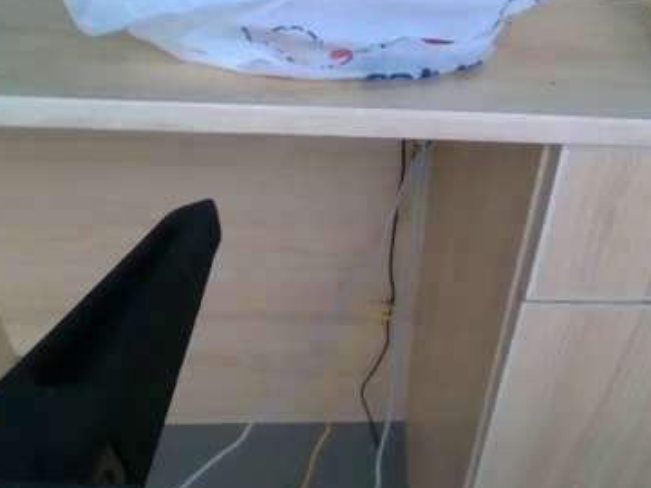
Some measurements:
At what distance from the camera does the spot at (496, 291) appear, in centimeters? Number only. 49.6
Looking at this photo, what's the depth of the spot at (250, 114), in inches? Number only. 14.3
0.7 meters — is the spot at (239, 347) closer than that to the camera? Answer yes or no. No
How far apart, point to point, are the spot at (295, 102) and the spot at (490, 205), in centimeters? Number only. 23.0
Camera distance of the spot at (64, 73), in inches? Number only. 15.8
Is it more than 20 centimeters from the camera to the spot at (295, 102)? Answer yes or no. Yes
